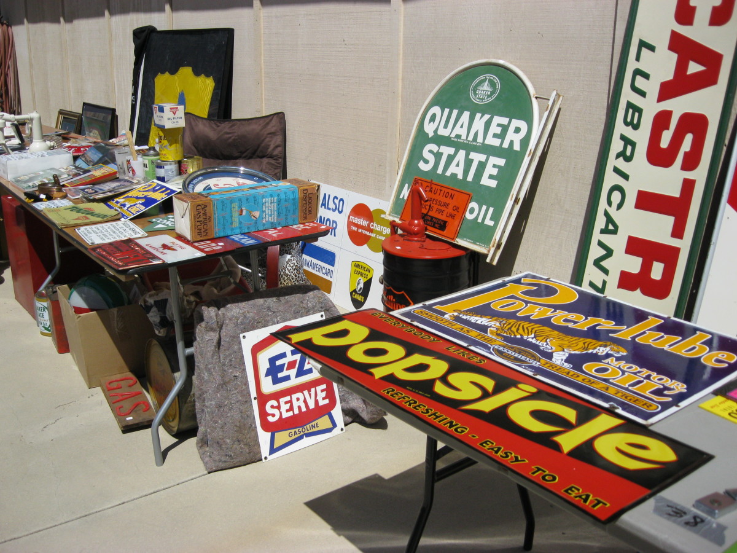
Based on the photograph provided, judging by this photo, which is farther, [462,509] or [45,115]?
[45,115]

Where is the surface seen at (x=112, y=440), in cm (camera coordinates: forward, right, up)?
(300, -121, -78)

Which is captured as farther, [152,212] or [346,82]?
[346,82]

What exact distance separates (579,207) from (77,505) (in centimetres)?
254

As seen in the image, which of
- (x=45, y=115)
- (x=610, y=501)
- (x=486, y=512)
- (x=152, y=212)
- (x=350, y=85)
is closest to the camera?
(x=610, y=501)

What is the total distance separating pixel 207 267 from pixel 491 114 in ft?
6.29

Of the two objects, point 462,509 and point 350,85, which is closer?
point 462,509

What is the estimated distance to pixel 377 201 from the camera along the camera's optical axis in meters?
4.04

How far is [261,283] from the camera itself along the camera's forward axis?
4.30m

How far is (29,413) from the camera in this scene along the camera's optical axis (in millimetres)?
3215

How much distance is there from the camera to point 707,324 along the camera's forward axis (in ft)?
8.01

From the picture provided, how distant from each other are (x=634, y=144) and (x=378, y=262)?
5.96 feet

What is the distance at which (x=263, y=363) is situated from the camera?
2795 mm

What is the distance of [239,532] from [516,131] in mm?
2101

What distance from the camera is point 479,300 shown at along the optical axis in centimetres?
200

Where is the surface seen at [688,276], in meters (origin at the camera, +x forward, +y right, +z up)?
(2.46, 1.24, 0.00)

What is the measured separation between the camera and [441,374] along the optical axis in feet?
5.10

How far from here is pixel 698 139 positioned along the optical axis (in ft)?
7.88

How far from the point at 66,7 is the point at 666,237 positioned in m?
8.30

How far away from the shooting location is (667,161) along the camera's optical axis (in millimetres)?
2502

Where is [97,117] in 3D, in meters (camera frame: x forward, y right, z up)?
(7.40, -3.16, 1.86)

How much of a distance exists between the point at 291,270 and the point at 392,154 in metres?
1.00

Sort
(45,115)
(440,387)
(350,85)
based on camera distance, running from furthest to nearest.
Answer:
(45,115) → (350,85) → (440,387)
